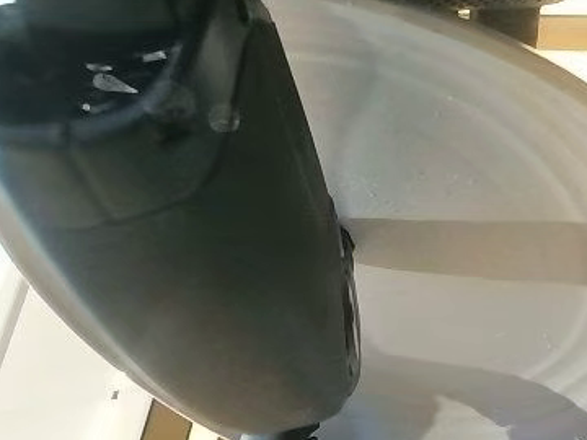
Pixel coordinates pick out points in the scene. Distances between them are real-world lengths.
What is the direct line distance between the point at <307, 385> and the point at <463, 352>? Tell me briefly.
Answer:
Somewhere around 7.6 centimetres.
Find the distance between the point at <527, 215> and the camera. Answer in a sentence.
Answer:
It's roughly 10.9 centimetres from the lens.
How far is the point at <361, 49> from the point at <527, 215>? Tell me briefly.
Answer:
roughly 5.8 centimetres
